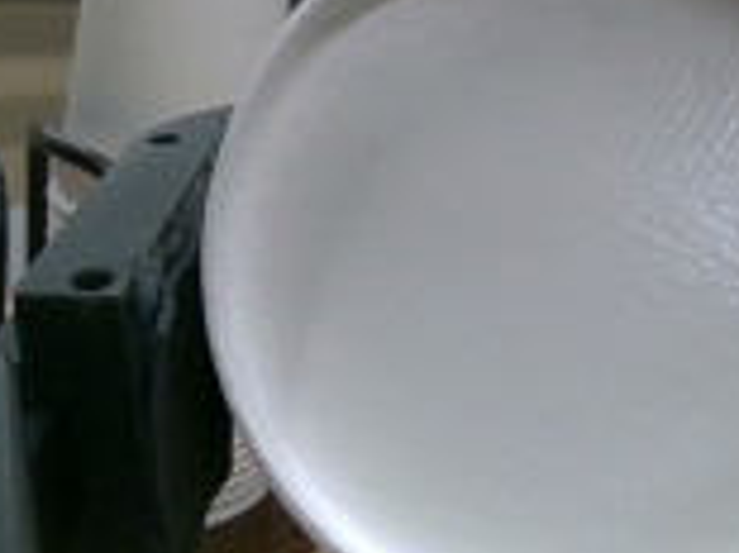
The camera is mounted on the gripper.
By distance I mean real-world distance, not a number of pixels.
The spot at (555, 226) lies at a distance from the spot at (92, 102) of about 9.0 inches.
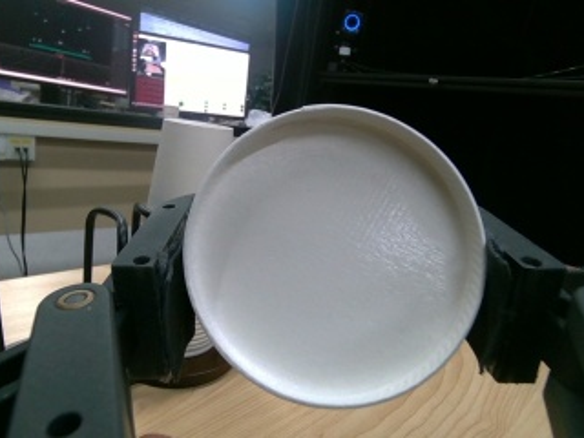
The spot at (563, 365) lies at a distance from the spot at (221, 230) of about 2.7 inches.
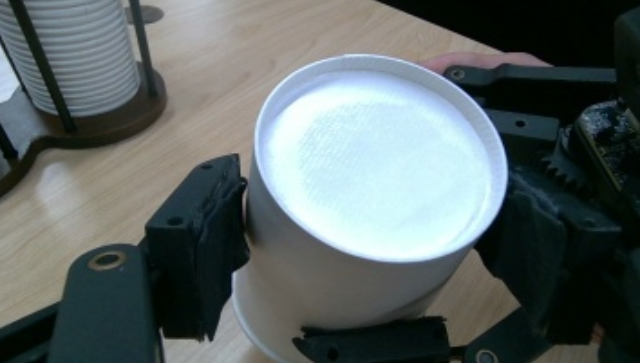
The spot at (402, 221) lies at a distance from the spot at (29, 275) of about 8.4 inches.
